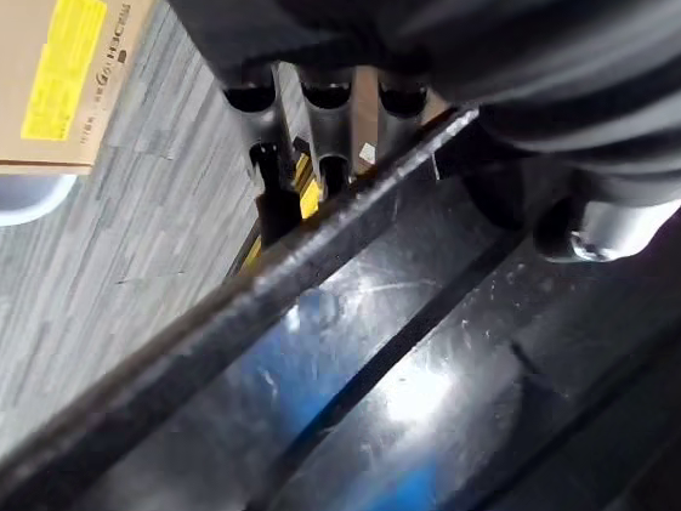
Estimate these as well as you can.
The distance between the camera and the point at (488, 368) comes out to 18.8 cm.
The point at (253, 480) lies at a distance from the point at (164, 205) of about 105.5 cm.
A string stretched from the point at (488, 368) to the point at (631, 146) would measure 14.8 cm.
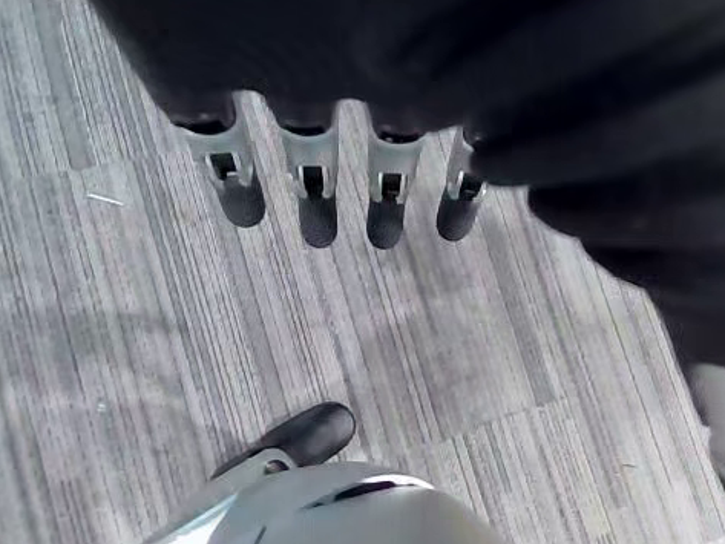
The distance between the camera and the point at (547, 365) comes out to 65.1 cm.
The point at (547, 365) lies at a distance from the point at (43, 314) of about 65.0 cm.
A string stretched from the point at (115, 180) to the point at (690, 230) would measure 67.8 cm.
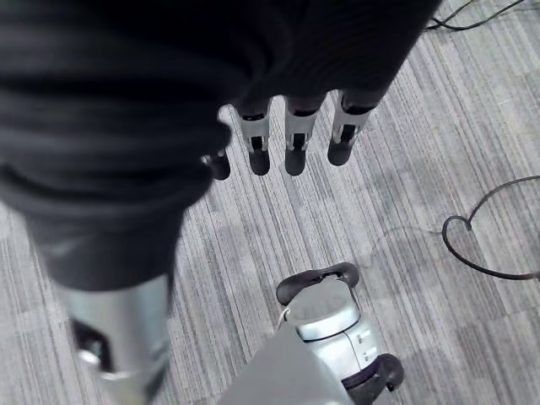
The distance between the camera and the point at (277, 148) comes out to 65.5 cm.
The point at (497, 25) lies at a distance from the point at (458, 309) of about 68.4 cm.
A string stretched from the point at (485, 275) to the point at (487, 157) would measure 26.8 cm.
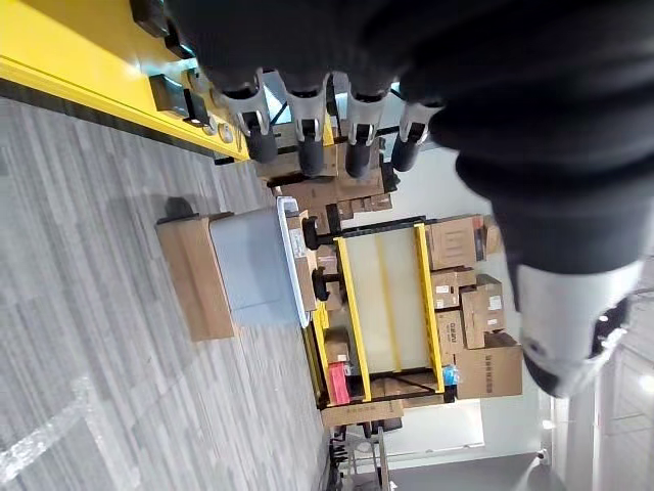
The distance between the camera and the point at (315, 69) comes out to 7.2 cm.
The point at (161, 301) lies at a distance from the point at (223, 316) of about 20.7 cm.
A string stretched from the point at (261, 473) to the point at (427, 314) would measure 173.6 cm.
